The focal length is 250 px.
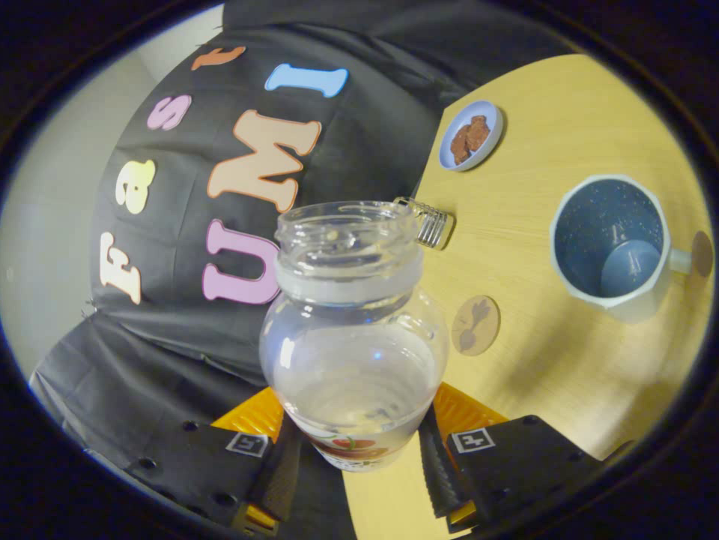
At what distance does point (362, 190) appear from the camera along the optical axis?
0.699m

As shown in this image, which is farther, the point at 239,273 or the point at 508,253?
the point at 239,273

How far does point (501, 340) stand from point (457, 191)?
1.214 ft

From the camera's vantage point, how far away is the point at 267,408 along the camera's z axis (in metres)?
0.092

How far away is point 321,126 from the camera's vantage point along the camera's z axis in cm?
62.8

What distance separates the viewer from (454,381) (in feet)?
0.864

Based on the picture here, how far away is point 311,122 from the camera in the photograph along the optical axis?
24.41 inches

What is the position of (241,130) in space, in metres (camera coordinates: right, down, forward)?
(-0.375, -0.515, 0.593)

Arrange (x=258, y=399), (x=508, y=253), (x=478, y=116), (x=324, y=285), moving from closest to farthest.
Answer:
(x=324, y=285), (x=258, y=399), (x=508, y=253), (x=478, y=116)

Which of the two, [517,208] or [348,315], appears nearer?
[348,315]

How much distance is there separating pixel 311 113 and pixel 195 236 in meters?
0.580

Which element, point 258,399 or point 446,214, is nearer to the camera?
point 258,399

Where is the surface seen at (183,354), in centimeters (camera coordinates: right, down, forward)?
(-70.5, 37.6, 74.0)

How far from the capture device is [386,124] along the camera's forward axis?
2.113 feet

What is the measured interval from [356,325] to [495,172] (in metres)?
0.427

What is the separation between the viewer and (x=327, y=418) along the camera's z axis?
68 millimetres

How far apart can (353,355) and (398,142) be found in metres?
0.779

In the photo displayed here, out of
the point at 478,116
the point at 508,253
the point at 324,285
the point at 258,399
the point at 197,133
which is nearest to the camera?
the point at 324,285

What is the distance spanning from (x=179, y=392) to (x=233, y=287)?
1.706 feet

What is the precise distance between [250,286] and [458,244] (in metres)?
0.632

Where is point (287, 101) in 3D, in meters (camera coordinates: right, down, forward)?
(-0.234, -0.629, 0.586)

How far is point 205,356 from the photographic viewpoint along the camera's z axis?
0.755 m

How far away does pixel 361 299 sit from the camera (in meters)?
0.066
